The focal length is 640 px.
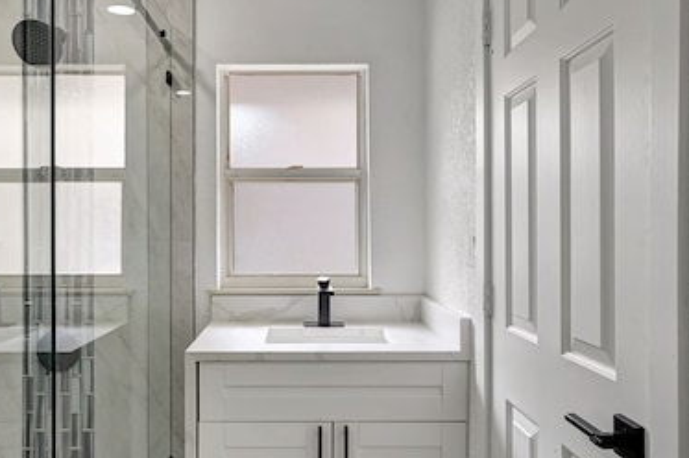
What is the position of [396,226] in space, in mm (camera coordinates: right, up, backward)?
(214, 10, -2711)

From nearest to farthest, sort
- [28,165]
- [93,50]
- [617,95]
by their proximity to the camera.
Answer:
[617,95] → [28,165] → [93,50]

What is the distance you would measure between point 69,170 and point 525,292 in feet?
3.67

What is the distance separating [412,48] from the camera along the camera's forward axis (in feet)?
8.89

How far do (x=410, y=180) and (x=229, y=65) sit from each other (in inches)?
35.3

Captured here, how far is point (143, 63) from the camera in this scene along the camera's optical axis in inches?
82.4

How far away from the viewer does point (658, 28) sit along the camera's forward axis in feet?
3.03

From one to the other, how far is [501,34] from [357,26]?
1150 mm

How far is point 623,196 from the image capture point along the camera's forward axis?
1.03 m

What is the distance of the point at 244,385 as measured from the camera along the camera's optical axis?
1903mm

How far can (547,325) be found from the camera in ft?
4.41

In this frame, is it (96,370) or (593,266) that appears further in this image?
(96,370)

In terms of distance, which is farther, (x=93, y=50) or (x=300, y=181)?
(x=300, y=181)

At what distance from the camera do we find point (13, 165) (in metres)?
1.30

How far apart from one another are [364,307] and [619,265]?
167cm

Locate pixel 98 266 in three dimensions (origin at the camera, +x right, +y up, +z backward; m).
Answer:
(-0.67, -0.10, -1.69)

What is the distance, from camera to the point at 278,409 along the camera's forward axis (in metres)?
1.91

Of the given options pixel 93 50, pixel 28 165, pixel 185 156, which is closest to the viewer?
pixel 28 165

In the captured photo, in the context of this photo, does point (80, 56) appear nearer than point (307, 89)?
Yes

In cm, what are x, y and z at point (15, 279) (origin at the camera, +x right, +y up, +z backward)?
(-70, -11, -130)

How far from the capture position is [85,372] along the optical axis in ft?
5.23

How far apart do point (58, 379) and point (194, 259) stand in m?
1.20

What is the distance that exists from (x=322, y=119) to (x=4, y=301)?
1.74m
